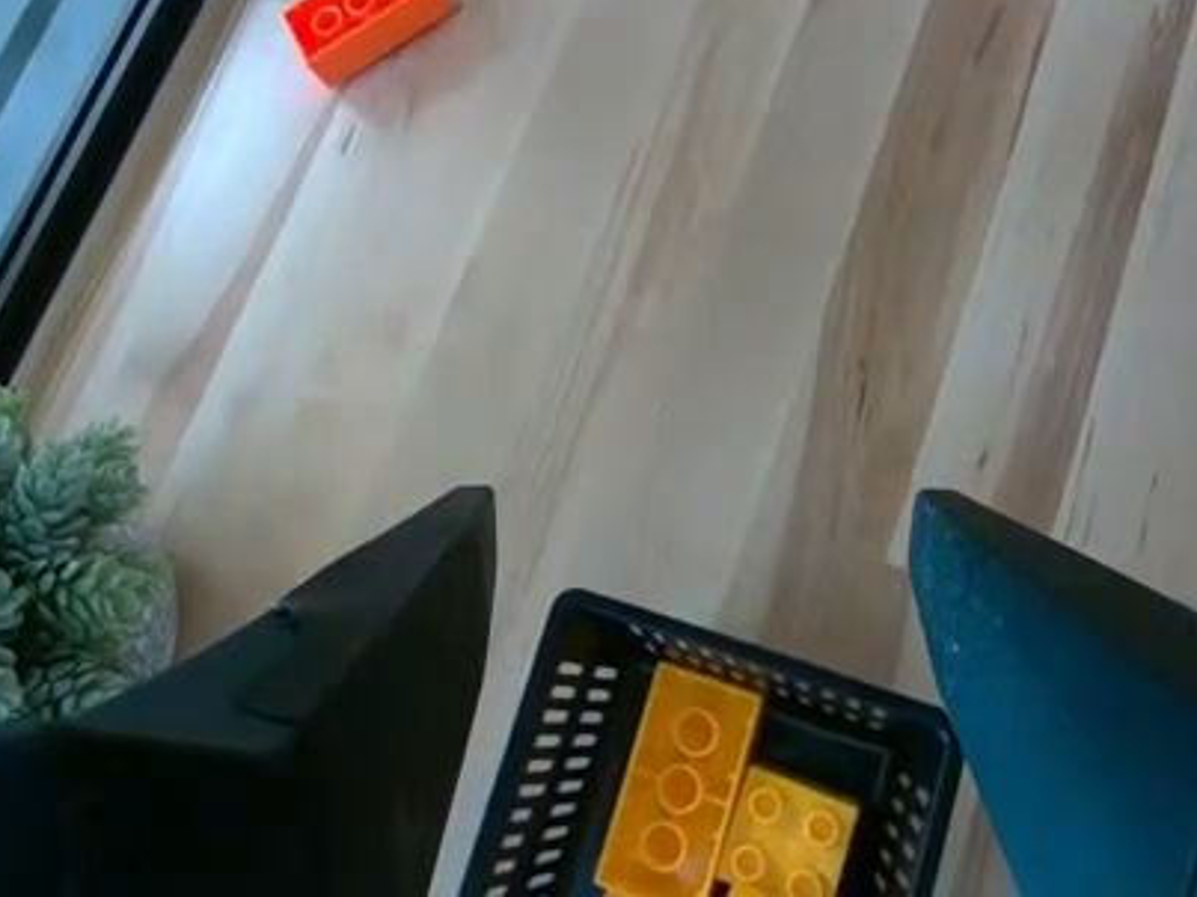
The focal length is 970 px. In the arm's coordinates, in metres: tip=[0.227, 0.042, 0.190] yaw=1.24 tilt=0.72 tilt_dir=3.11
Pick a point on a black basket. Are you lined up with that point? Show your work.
Black basket: at (827, 735)
Where the gripper would land if lowered straight down: (835, 643)
Gap right in the image: about -0.004 m
Gap up in the image: about -0.027 m
Image right, in the arm's axes = (cos(yaw), sin(yaw)) = (cos(1.24), sin(1.24)) = (0.325, 0.946)
Image up, in the arm's axes = (-sin(yaw), cos(yaw)) = (-0.946, 0.325)
Move = gap right * image right + gap up * image up = -0.004 * (0.325, 0.946) + (-0.027) * (-0.946, 0.325) = (0.024, -0.013) m
Goal = tip + move = (0.227, 0.042) + (0.024, -0.013) = (0.251, 0.029) m
Length of the move = sqrt(0.024^2 + (-0.013)^2) = 0.027 m
Lined up (within 0.02 m)? 0.027 >= 0.02, so no
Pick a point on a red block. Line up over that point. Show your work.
Red block: at (384, 1)
Where the gripper would land if lowered straight down: (835, 643)
Gap right in the image: about -0.165 m
Gap up in the image: about 0.258 m
Image right, in the arm's axes = (cos(yaw), sin(yaw)) = (cos(1.24), sin(1.24)) = (0.325, 0.946)
Image up, in the arm's axes = (-sin(yaw), cos(yaw)) = (-0.946, 0.325)
Move = gap right * image right + gap up * image up = -0.165 * (0.325, 0.946) + 0.258 * (-0.946, 0.325) = (-0.298, -0.072) m
Goal = tip + move = (0.227, 0.042) + (-0.298, -0.072) = (-0.071, -0.030) m
Length of the move = sqrt((-0.298)^2 + (-0.072)^2) = 0.307 m
Lined up to begin with (within 0.02 m)? 0.307 >= 0.02, so no
